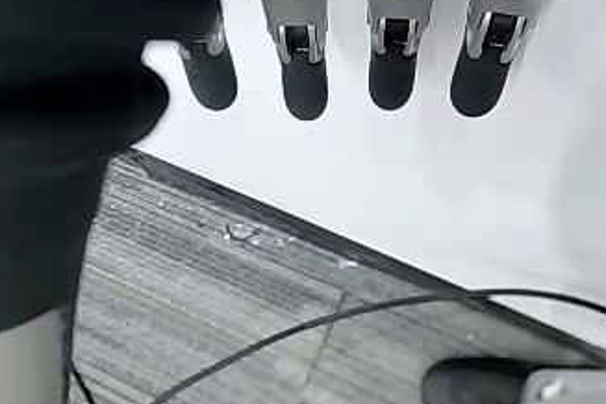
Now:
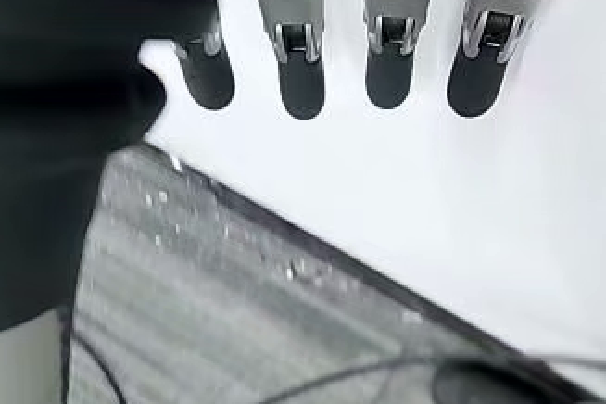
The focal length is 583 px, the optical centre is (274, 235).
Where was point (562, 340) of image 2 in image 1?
[481, 266]
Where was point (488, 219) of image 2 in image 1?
[390, 159]
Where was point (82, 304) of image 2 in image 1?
hidden
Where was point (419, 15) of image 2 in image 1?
on the gripper
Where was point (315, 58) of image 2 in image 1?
on the gripper
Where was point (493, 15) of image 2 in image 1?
on the gripper
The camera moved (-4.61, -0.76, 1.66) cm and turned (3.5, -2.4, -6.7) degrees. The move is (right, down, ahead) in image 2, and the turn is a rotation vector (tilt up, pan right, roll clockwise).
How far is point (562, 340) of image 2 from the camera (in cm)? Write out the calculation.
In image 1: (481, 266)
Lens distortion: small
Corrected for the turn = (481, 266) rotated by (-3.5, 2.4, 6.7) degrees = (503, 329)
Disparity in x = 503 − 562 = -59 px
Pixels from centre = 503 − 274 = 229 px
Depth = (focal length × move right − pixels from centre × move ahead) / disparity = (583 × (-4.61) − 229 × 1.66) / (-59) = (-2687.63 − 380.14) / (-59) = -3067.77 / (-59) = 52.0 cm
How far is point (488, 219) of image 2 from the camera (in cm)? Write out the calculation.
In image 1: (390, 159)
Lens distortion: small
Corrected for the turn = (390, 159) rotated by (-3.5, 2.4, 6.7) degrees = (421, 210)
Disparity in x = 421 − 488 = -67 px
Pixels from centre = 421 − 274 = 147 px
Depth = (focal length × move right − pixels from centre × move ahead) / disparity = (583 × (-4.61) − 147 × 1.66) / (-67) = (-2687.63 − 244.02) / (-67) = -2931.65 / (-67) = 43.8 cm
